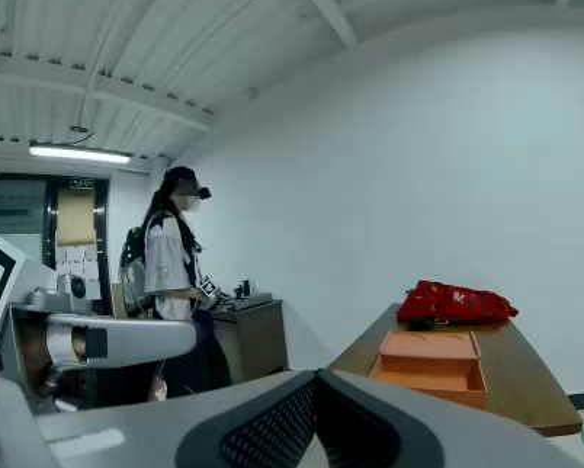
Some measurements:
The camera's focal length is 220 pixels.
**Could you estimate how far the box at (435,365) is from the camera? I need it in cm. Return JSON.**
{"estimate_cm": 37.5}

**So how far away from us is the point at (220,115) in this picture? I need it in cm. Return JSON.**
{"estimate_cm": 248.1}

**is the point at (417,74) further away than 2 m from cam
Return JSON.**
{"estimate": false}

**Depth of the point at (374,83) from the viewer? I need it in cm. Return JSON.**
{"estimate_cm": 134.3}

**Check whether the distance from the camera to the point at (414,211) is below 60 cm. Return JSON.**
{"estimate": false}

